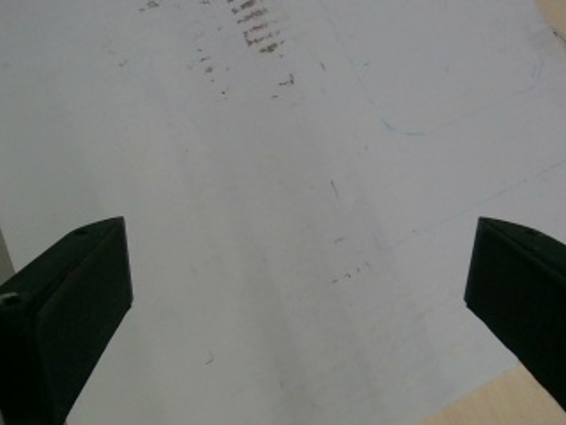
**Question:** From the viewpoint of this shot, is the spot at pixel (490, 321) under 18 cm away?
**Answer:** Yes.

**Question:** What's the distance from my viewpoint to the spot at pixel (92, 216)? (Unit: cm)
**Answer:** About 27.1 cm.

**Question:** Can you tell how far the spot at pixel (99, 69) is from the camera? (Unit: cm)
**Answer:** About 29.2 cm.

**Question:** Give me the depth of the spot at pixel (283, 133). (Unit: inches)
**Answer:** About 12.1 in.

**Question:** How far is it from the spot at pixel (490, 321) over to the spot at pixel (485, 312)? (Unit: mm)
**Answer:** About 2 mm.

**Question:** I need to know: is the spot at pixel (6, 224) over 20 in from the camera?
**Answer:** No.

